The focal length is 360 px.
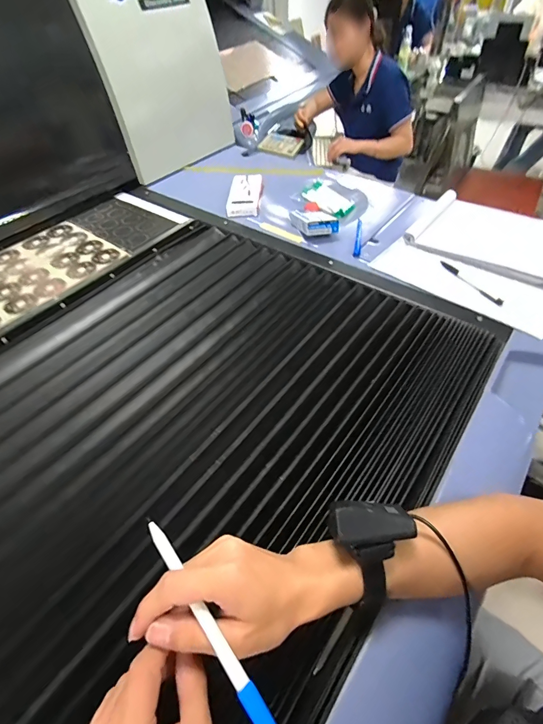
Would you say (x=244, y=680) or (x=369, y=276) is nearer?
(x=244, y=680)

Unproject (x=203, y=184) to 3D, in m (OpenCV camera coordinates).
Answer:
(-0.177, -0.460, 0.924)

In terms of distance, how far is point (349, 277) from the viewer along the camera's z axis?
66.5 centimetres

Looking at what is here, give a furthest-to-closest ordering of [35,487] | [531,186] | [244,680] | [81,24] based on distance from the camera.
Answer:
1. [531,186]
2. [81,24]
3. [35,487]
4. [244,680]

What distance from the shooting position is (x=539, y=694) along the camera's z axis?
0.453 metres

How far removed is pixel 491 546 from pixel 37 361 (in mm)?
666

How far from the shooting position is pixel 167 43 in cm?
85.9

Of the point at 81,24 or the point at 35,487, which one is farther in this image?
the point at 81,24

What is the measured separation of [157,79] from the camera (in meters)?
0.875

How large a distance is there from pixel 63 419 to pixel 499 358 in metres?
0.649

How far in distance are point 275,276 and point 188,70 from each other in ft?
2.176

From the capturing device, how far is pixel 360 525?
29.7cm

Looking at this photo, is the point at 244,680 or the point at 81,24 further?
the point at 81,24

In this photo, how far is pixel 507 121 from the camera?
215.9 cm

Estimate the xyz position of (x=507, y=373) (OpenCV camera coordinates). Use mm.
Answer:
(346, 18, 522)

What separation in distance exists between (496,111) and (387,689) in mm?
2859

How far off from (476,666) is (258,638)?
1.581 ft

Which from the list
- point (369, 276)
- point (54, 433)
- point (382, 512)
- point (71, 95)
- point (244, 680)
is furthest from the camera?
point (71, 95)

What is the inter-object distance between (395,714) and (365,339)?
0.446 m

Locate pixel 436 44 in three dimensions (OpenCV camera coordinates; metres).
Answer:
(0.916, -1.761, 1.977)

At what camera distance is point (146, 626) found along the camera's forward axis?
0.805 ft

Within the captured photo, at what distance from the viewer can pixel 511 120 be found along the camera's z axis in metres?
2.143

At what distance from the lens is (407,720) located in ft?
1.015
